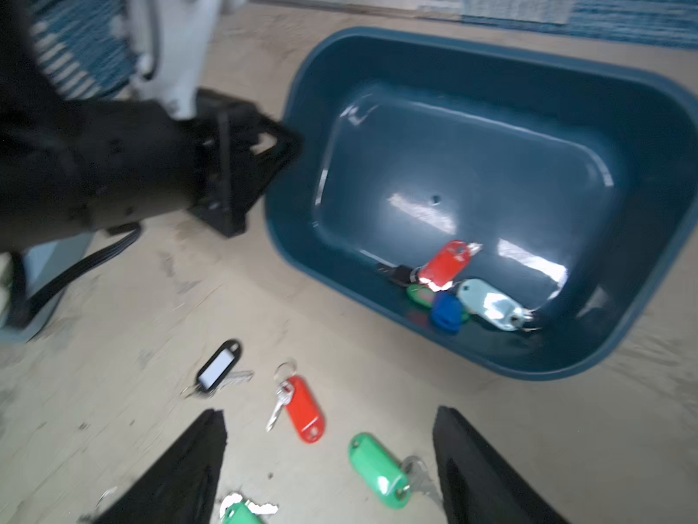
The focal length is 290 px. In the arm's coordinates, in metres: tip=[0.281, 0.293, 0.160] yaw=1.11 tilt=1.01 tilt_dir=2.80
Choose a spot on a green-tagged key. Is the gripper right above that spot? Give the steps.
Green-tagged key: at (377, 470)
Spot straight below the gripper: (363, 438)
Offset right in the picture: about 0.008 m
Offset up in the picture: about -0.018 m
Picture right, in the arm's axes = (cos(yaw), sin(yaw)) = (cos(1.11), sin(1.11)) = (0.445, 0.896)
Picture up, in the arm's axes = (-sin(yaw), cos(yaw)) = (-0.896, 0.445)
Move = offset right * picture right + offset up * picture up = 0.008 * (0.445, 0.896) + (-0.018) * (-0.896, 0.445) = (0.020, -0.001) m
Goal = tip + move = (0.281, 0.293) + (0.020, -0.001) = (0.301, 0.292) m
Length of the move = sqrt(0.020^2 + (-0.001)^2) = 0.02002 m
Lined up (within 0.02 m)? 0.02002 >= 0.02, so no
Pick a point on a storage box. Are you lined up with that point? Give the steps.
Storage box: at (504, 77)
Spot straight below the gripper: (363, 438)
Offset right in the picture: about 0.106 m
Offset up in the picture: about 0.179 m
Picture right, in the arm's axes = (cos(yaw), sin(yaw)) = (cos(1.11), sin(1.11)) = (0.445, 0.896)
Picture up, in the arm's axes = (-sin(yaw), cos(yaw)) = (-0.896, 0.445)
Move = offset right * picture right + offset up * picture up = 0.106 * (0.445, 0.896) + 0.179 * (-0.896, 0.445) = (-0.113, 0.175) m
Goal = tip + move = (0.281, 0.293) + (-0.113, 0.175) = (0.168, 0.468) m
Length of the move = sqrt((-0.113)^2 + 0.175^2) = 0.208 m
Lined up (within 0.02 m)? 0.208 >= 0.02, so no
